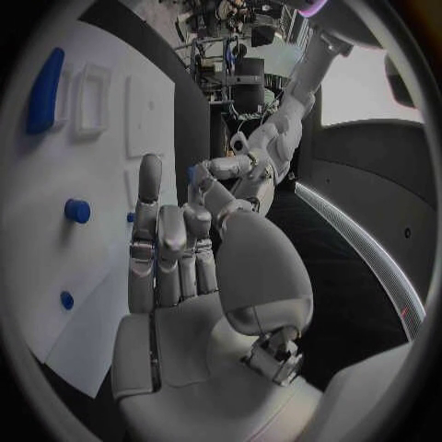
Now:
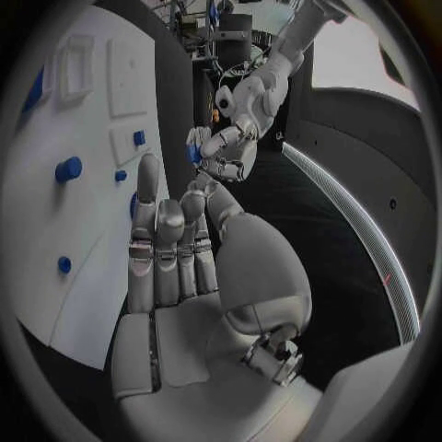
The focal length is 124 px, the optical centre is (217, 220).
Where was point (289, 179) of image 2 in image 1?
[303, 220]
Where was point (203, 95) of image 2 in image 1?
[220, 139]
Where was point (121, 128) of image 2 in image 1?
[136, 170]
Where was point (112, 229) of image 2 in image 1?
[120, 270]
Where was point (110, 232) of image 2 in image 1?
[117, 273]
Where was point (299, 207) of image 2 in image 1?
[314, 249]
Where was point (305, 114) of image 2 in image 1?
[316, 153]
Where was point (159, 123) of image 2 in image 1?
[176, 166]
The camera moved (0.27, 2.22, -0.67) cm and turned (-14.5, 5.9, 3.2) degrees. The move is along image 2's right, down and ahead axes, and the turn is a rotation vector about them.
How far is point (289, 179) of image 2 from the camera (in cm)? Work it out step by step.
Match in image 1: (303, 220)
Lens distortion: too large to triangulate
Depth ~ 176.3 cm
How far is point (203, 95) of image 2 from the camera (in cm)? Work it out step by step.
Match in image 1: (220, 139)
Lens distortion: too large to triangulate
Depth ~ 109.9 cm
